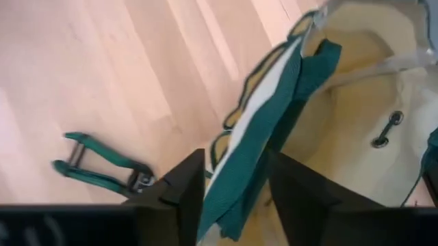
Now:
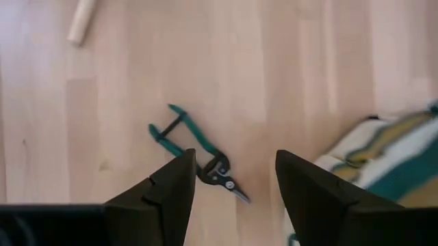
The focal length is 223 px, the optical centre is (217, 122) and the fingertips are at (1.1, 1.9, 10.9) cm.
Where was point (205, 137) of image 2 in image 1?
[118, 153]
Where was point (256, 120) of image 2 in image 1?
[161, 115]
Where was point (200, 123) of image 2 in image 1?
[106, 141]
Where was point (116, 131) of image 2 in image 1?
[23, 181]
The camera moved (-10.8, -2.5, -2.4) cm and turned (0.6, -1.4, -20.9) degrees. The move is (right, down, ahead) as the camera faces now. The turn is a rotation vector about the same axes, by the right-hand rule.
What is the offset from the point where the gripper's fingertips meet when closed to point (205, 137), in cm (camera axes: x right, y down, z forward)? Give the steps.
Same point in image 1: (118, 153)
Lens distortion: small
With the camera's turn undone = (118, 153) rotated by (-0.6, 1.4, 20.9) degrees = (119, 119)
Shift in x = 119 − 205 = -86 px
Pixels from centre = 119 − 217 = -98 px
Depth = (focal length × move right − pixels from centre × move ahead) ÷ shift = (223 × (-10.8) − (-98) × (-2.4)) ÷ (-86) = (-2408.4 − 235.2) ÷ (-86) = -2643.6 ÷ (-86) = 30.7 cm
Right of the camera = (x − centre x) × depth ÷ focal length = (205 − 217) × 30.7 ÷ 223 = -1.7 cm
Down from the camera = (y − centre y) × depth ÷ focal length = (137 − 122) × 30.7 ÷ 223 = 2.1 cm
From the fingertips = (right, down, depth) − fingertips = (-1.7, 2.1, 30.7) − (1.1, 1.9, 10.9) = (-2.8, 0.2, 19.8) cm
Between the fingers? no
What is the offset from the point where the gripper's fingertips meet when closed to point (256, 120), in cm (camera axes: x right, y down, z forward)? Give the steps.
Same point in image 1: (161, 115)
Lens distortion: small
With the camera's turn undone = (161, 115) rotated by (-0.6, 1.4, 20.9) degrees = (172, 99)
Shift in x = 172 − 256 = -84 px
Pixels from centre = 172 − 217 = -45 px
Depth = (focal length × move right − pixels from centre × move ahead) ÷ shift = (223 × (-10.8) − (-45) × (-2.4)) ÷ (-84) = (-2408.4 − 108) ÷ (-84) = -2516.4 ÷ (-84) = 30.0 cm
Right of the camera = (x − centre x) × depth ÷ focal length = (256 − 217) × 30.0 ÷ 223 = 5.2 cm
Down from the camera = (y − centre y) × depth ÷ focal length = (120 − 122) × 30.0 ÷ 223 = -0.3 cm
From the fingertips = (right, down, depth) − fingertips = (5.2, -0.3, 30.0) − (1.1, 1.9, 10.9) = (4.1, -2.2, 19.1) cm
Between the fingers? no
